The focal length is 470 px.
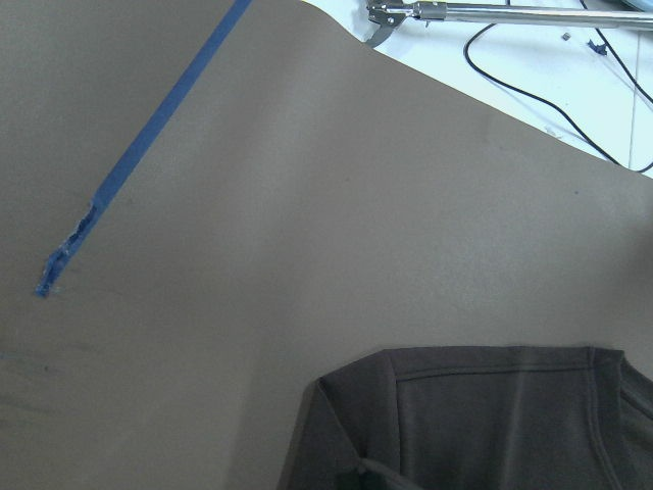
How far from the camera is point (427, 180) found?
0.321 metres

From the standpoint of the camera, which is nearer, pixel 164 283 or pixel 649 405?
pixel 164 283

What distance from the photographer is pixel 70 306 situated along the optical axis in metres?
0.239

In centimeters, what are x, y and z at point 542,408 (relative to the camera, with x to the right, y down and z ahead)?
(12.6, 9.4, 27.7)

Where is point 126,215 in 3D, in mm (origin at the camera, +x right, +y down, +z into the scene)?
(-111, -18, 263)

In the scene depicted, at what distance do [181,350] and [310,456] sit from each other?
85mm

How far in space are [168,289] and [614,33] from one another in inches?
26.09

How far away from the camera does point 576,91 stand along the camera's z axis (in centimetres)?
55.6

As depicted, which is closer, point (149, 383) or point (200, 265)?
point (149, 383)

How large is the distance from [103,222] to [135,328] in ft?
0.205

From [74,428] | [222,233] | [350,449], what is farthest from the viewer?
[222,233]

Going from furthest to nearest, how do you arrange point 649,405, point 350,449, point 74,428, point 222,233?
point 649,405
point 222,233
point 350,449
point 74,428

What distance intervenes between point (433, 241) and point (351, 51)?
156mm

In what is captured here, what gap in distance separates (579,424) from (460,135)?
20.3 cm

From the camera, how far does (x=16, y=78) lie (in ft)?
0.917

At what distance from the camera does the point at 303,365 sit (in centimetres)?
25.4

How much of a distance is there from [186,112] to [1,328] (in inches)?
6.20

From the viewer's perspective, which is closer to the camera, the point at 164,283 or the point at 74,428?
the point at 74,428

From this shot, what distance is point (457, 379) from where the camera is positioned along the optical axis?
272 mm

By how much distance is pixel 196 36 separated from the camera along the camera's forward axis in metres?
0.322

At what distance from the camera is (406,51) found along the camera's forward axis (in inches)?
20.21

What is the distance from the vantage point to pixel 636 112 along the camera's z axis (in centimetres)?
56.4

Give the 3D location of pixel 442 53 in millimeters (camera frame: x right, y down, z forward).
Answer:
(128, -215, 526)
